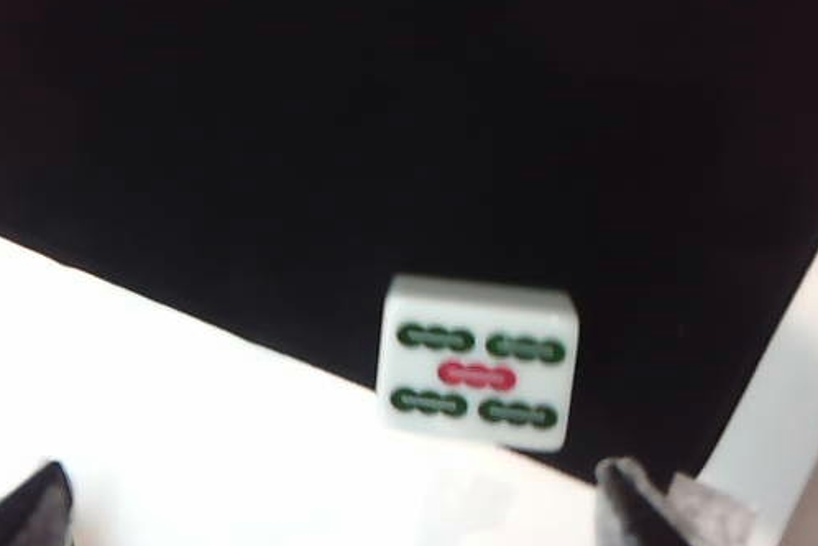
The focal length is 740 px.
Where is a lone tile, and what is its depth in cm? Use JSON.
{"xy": [478, 364], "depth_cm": 17.0}
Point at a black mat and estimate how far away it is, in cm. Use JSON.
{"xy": [193, 45], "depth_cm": 18.8}
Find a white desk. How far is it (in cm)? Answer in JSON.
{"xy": [109, 407], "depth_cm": 20.8}
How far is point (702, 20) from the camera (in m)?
0.174
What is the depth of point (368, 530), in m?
0.205
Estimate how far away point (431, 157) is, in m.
0.185
